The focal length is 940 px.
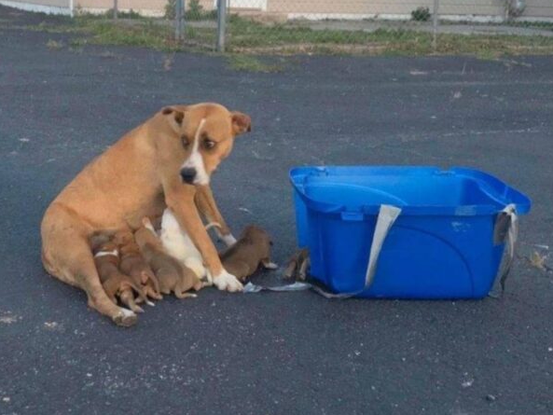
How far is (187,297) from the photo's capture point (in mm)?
4832

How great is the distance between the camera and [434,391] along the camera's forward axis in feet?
12.9

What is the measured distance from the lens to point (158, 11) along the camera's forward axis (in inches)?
881

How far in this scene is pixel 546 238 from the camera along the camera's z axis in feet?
19.8

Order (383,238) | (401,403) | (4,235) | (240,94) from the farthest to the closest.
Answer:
(240,94), (4,235), (383,238), (401,403)

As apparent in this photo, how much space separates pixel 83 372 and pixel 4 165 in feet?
12.6

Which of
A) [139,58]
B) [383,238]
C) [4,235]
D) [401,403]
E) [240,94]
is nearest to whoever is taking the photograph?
[401,403]

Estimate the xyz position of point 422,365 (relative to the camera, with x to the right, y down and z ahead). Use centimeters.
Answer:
(65, 70, 416)

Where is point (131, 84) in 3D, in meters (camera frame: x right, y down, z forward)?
(-1.85, -1.56, 11.94)

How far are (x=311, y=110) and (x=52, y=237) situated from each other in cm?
592

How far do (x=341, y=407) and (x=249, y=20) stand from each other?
18325 mm

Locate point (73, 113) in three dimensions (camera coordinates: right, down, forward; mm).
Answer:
(-2130, -987, 9842)

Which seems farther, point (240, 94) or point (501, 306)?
point (240, 94)

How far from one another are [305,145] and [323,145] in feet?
0.55

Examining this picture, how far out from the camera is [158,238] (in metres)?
5.08

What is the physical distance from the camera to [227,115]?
16.3 ft

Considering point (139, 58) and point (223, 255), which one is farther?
point (139, 58)

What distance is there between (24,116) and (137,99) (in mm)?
1579

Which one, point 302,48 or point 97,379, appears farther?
point 302,48

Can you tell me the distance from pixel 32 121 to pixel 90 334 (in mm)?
5403

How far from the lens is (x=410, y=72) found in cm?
1401

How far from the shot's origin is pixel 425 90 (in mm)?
12233

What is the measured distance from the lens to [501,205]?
4.68m
